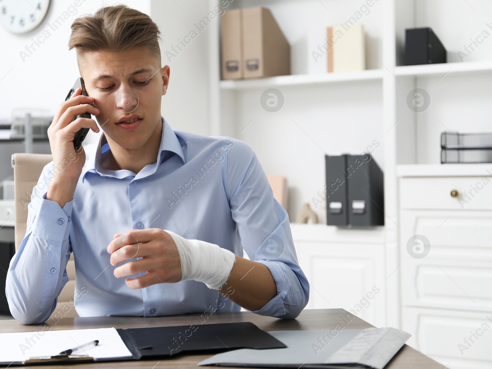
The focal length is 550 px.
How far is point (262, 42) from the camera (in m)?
2.65
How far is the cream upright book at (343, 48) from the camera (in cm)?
256.1
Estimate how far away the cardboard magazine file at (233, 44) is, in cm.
272.5
